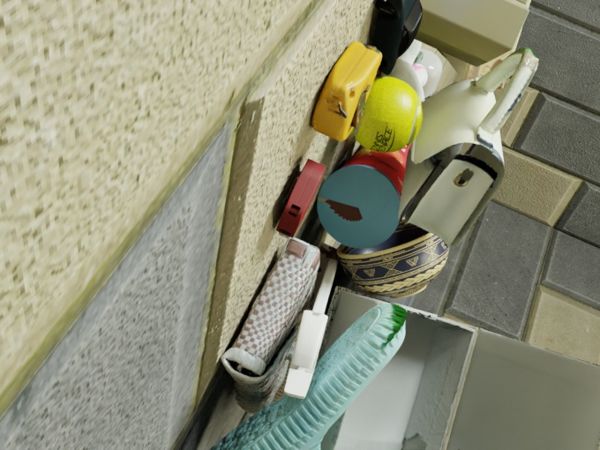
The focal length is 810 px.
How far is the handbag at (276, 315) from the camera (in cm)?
71.9
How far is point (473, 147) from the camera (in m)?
0.682
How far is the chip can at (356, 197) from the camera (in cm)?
85.8
